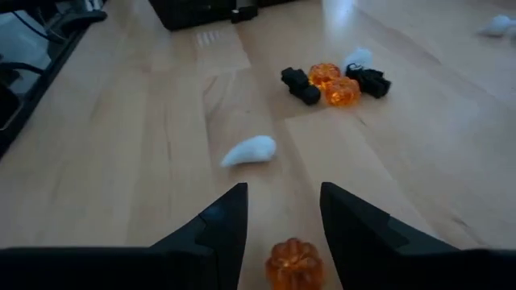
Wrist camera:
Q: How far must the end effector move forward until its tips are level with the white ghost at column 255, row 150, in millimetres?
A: 43 mm.
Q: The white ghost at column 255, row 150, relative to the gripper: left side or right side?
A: Left.
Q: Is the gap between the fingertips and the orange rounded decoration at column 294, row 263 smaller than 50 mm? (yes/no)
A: Yes.
